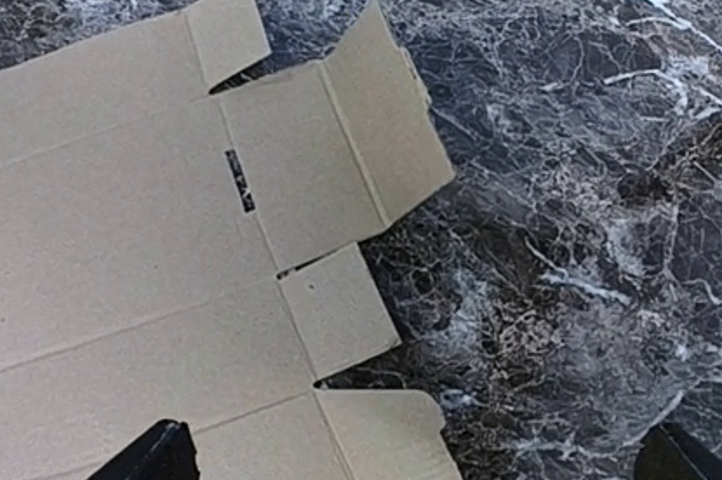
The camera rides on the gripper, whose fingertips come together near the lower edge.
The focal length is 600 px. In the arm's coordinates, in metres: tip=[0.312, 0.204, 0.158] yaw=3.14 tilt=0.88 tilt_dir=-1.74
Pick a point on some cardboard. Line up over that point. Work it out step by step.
Cardboard: at (91, 287)
Where the gripper would land: (348, 428)
Offset right in the picture ≈ -0.113 m
Offset up in the picture ≈ 0.051 m
Picture right, in the arm's axes = (cos(yaw), sin(yaw)) = (cos(3.14), sin(3.14)) = (-1.000, 0.002)
Picture up, in the arm's axes = (-sin(yaw), cos(yaw)) = (-0.002, -1.000)
Move = offset right · picture right + offset up · picture up = -0.113 · (-1.000, 0.002) + 0.051 · (-0.002, -1.000) = (0.113, -0.051) m
Target = tip + move = (0.312, 0.204) + (0.113, -0.051) = (0.425, 0.153) m
Length of the move = √(0.113² + (-0.051)²) = 0.124 m
Lined up to begin with (within 0.02 m)? 0.124 ≥ 0.02, so no
